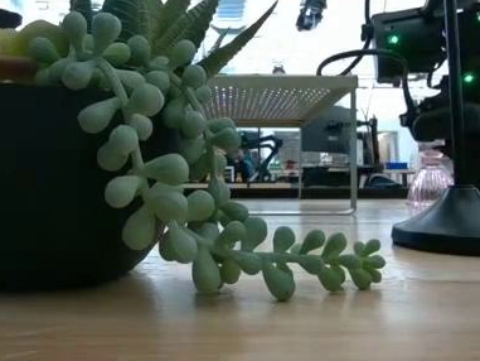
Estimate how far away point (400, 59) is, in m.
0.438
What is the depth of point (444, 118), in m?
0.372
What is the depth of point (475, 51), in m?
0.412
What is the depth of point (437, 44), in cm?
42.3
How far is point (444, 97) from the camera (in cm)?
43.7
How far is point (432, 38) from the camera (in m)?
0.423
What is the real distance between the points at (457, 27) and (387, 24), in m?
0.068
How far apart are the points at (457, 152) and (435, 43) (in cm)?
11.3
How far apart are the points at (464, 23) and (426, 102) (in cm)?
8.7
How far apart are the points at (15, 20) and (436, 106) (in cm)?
44.4
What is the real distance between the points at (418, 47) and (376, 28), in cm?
4.9
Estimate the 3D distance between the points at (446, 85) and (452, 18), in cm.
6.9
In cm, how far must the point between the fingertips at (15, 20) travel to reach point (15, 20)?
0.3
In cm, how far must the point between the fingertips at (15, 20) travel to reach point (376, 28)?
37.4
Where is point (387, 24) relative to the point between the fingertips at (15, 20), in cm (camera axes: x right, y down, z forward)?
38.4, -0.8, 4.3
